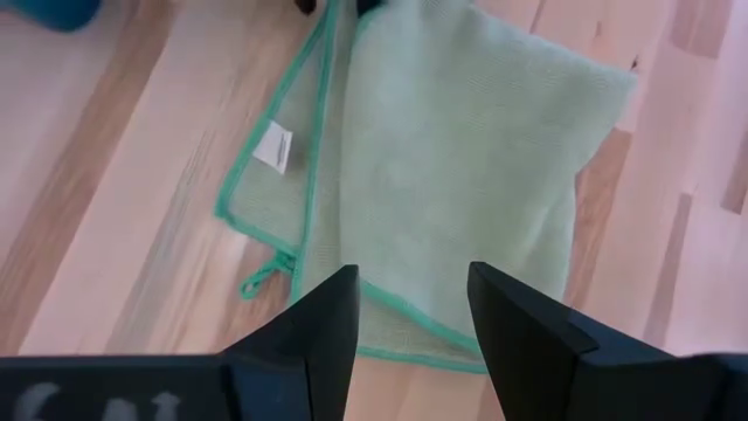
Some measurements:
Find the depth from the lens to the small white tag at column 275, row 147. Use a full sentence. The range from the camera to the small white tag at column 275, row 147 is 23.6 centimeters.
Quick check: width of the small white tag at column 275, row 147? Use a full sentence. The breadth of the small white tag at column 275, row 147 is about 2.1 centimeters.
